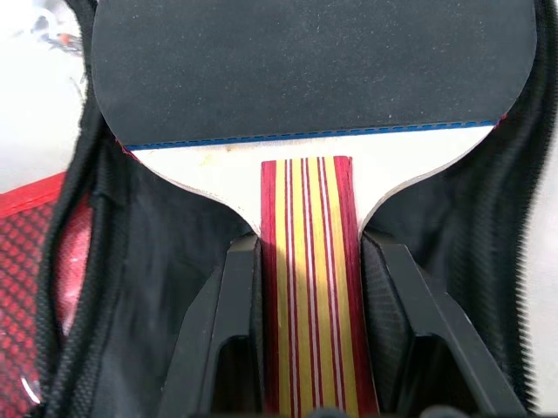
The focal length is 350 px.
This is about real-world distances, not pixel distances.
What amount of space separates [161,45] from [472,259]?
12.2 centimetres

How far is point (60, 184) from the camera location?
0.145 metres

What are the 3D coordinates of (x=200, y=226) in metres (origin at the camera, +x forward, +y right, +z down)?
(0.121, -0.026, 0.006)

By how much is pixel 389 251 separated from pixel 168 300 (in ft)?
0.235

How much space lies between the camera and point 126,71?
116 mm

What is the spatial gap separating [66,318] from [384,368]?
103mm

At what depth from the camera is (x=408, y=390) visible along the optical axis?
62mm

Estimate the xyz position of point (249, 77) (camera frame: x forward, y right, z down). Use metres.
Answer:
(0.110, -0.008, -0.042)

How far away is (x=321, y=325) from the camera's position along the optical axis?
76mm

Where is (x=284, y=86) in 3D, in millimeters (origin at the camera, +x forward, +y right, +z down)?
(108, 3, -39)

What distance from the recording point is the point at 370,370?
0.243 feet

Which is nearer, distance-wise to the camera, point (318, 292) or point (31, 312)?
point (318, 292)

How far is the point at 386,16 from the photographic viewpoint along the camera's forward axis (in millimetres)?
110

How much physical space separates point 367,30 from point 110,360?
0.435 feet

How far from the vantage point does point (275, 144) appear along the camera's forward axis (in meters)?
0.103

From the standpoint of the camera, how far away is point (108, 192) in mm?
128

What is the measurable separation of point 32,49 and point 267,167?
0.186m

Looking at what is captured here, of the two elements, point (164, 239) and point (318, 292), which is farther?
point (164, 239)

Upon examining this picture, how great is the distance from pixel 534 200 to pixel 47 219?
0.175 metres

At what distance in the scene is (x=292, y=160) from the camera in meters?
0.098
